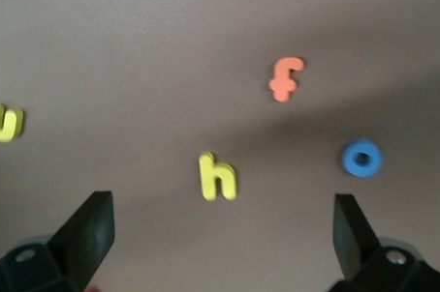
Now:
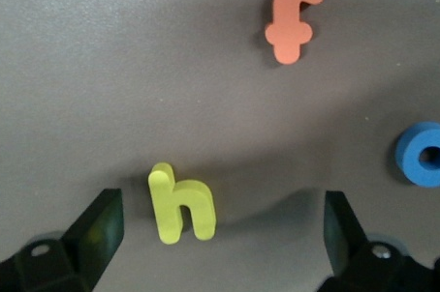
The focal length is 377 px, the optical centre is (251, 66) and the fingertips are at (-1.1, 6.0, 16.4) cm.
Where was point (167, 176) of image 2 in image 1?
[209, 158]
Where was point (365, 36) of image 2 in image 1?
[326, 87]
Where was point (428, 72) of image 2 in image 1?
[361, 109]
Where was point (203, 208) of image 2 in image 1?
[229, 180]
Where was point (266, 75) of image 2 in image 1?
[269, 106]
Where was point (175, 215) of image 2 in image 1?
[213, 183]
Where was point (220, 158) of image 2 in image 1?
[241, 150]
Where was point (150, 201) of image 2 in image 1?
[199, 173]
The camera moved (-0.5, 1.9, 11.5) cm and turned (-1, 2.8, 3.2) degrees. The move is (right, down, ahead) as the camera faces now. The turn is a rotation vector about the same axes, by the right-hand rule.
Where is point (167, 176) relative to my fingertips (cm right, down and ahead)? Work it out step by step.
In image 1: (209, 158)
Lens distortion: small
Without the rotation = (209, 158) rotated by (1, -2.8, -3.2) degrees = (196, 154)
Disparity in x = 196 - 167 = 29 px
Pixels from centre = 196 - 251 = -55 px
Depth = (focal length * move right - pixels from centre * move ahead) / disparity = (377 * (-0.5) - (-55) * 11.5) / 29 = (-188.5 - (-632.5)) / 29 = 444 / 29 = 15.3 cm
Right of the camera = (x - centre x) * depth / focal length = (167 - 251) * 15.3 / 377 = -3.4 cm
Down from the camera = (y - centre y) * depth / focal length = (176 - 66) * 15.3 / 377 = 4.5 cm
Offset = (right, down, depth) - fingertips = (-3.4, 4.5, 15.3) - (-1.1, 6.0, 16.4) = (-2.3, -1.5, -1.1) cm
Between the fingers? maybe
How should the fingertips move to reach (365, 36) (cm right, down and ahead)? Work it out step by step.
In image 1: (326, 87)
Lens distortion: small
Without the rotation = (326, 87) rotated by (1, -2.8, -3.2) degrees = (308, 77)
Disparity in x = 308 - 365 = -57 px
Pixels from centre = 308 - 251 = 57 px
Depth = (focal length * move right - pixels from centre * move ahead) / disparity = (377 * (-0.5) - 57 * 11.5) / (-57) = (-188.5 - 655.5) / (-57) = -844 / (-57) = 14.8 cm
Right of the camera = (x - centre x) * depth / focal length = (365 - 251) * 14.8 / 377 = 4.5 cm
Down from the camera = (y - centre y) * depth / focal length = (36 - 66) * 14.8 / 377 = -1.2 cm
Offset = (right, down, depth) - fingertips = (4.5, -1.2, 14.8) - (-1.1, 6.0, 16.4) = (5.6, -7.2, -1.6) cm
Between the fingers? no
